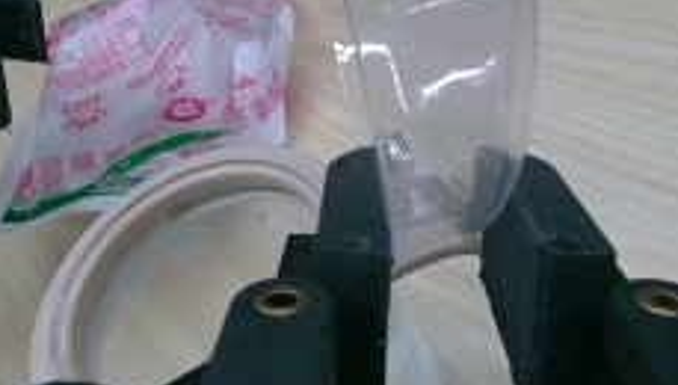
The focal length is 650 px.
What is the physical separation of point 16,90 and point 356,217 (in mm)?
394

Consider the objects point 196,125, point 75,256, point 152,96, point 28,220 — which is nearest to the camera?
point 75,256

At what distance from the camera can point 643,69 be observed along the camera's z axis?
261 millimetres

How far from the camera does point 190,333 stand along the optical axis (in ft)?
0.829

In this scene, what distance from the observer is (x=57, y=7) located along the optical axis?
18.66 inches

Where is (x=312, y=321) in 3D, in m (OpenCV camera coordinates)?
(-0.003, 0.013, 0.069)

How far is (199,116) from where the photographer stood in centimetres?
26.8

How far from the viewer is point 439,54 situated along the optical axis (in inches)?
3.45

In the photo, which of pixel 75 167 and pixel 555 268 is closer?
pixel 555 268

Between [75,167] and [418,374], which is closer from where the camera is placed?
[418,374]

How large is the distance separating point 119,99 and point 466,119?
0.250 meters

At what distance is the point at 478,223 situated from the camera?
3.63 inches

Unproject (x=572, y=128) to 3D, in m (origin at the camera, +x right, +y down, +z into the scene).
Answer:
(0.095, -0.026, 0.255)

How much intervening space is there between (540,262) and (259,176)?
0.099 metres

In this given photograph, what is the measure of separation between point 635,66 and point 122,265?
0.218 meters

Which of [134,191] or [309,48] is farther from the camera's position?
[309,48]

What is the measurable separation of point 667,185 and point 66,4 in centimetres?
42.5

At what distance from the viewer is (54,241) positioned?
31.2 cm

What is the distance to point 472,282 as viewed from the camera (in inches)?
8.95

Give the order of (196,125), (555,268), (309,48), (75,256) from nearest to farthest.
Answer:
(555,268), (75,256), (196,125), (309,48)

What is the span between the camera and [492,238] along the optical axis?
0.308 feet

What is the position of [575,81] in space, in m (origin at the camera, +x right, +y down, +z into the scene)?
(0.102, -0.048, 0.270)

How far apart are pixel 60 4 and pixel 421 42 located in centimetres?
46.1
